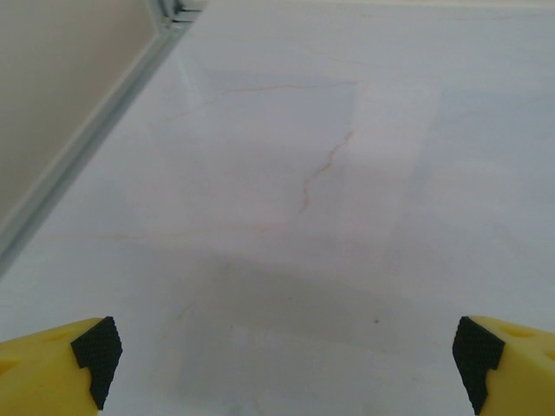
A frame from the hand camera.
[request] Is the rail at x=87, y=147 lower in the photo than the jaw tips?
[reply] No.
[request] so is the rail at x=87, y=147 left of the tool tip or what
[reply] Yes.
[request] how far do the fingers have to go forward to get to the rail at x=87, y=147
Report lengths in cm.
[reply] 22.8
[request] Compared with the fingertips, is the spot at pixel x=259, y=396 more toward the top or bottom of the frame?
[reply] Bottom.
